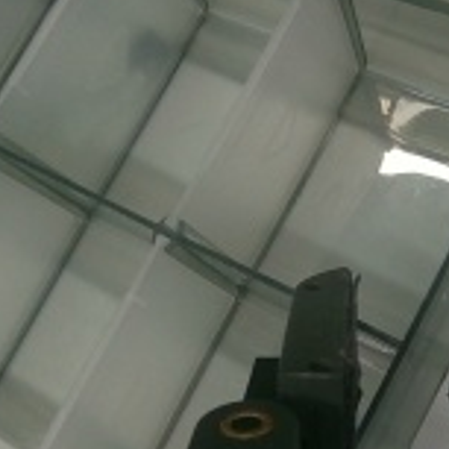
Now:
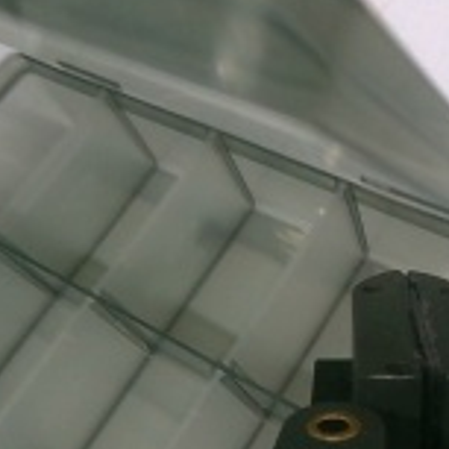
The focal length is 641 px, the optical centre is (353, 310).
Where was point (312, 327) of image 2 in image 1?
[295, 173]
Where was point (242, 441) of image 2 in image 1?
[212, 328]
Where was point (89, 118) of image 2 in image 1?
out of view
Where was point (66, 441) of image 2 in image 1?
out of view
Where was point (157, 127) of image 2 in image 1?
out of view
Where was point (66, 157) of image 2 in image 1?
out of view
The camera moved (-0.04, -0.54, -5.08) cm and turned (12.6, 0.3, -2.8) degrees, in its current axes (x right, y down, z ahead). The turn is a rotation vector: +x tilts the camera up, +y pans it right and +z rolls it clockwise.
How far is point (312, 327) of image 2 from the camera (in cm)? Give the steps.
In image 1: (295, 173)
Lens distortion: small
Corrected for the turn = (295, 173) rotated by (-12.6, -0.3, 2.8) degrees = (296, 313)
Parallax in x = 296 - 312 = -16 px
Pixels from centre = 296 - 353 = -57 px
Depth = (focal length · move right - pixels from centre · move ahead) / parallax = (641 · (-0.04) - (-57) · (-5.08)) / (-16) = (-25.64 - 289.56) / (-16) = -315.2 / (-16) = 19.7 cm
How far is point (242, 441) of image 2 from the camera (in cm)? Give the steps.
In image 1: (212, 328)
Lens distortion: small
Corrected for the turn = (212, 328) rotated by (-12.6, -0.3, 2.8) degrees = (200, 465)
Parallax in x = 200 - 242 = -42 px
Pixels from centre = 200 - 353 = -153 px
Depth = (focal length · move right - pixels from centre · move ahead) / parallax = (641 · (-0.04) - (-153) · (-5.08)) / (-42) = (-25.64 - 777.24) / (-42) = -802.88 / (-42) = 19.1 cm
